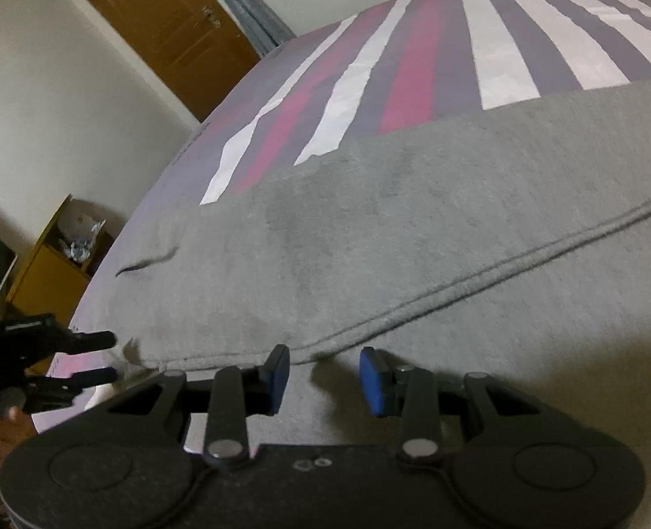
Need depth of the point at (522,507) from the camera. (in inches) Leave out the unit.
1.4

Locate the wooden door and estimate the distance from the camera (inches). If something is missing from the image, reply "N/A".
(172,32), 66.1 inches

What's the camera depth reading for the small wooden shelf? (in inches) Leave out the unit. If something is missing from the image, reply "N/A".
47.8

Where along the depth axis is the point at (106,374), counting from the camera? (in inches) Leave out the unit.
10.3

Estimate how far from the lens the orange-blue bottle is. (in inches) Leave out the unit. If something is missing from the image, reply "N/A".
N/A

